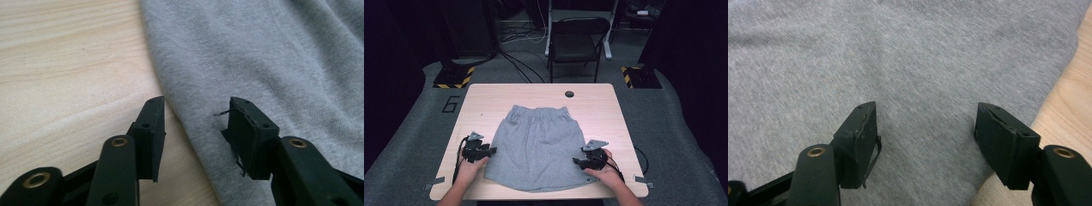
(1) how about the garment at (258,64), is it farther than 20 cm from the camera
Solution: No
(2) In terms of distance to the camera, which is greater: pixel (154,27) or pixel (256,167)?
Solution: Pixel (154,27)
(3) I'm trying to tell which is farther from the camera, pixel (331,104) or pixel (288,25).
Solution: Pixel (288,25)
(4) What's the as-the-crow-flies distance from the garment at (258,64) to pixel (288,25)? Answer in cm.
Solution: Approx. 7.7 cm
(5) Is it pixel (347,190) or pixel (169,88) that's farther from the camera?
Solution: Pixel (169,88)
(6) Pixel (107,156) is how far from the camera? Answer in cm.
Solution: Approx. 6.1 cm
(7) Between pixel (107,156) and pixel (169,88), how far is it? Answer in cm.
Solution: Approx. 5.1 cm
